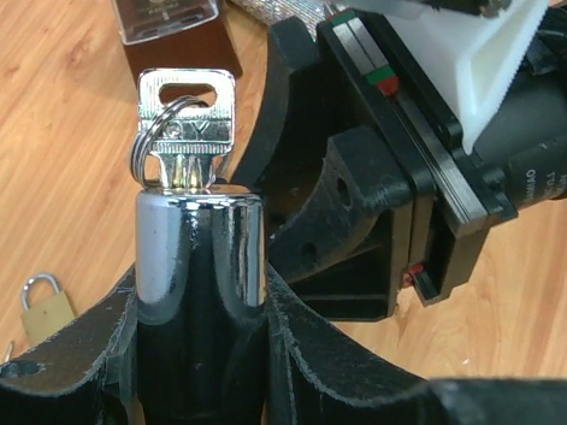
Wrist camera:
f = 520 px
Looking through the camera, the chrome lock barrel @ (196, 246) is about 0.085 m away.
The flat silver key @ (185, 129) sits 0.091 m from the camera.
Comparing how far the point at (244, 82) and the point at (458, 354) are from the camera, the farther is the point at (244, 82).
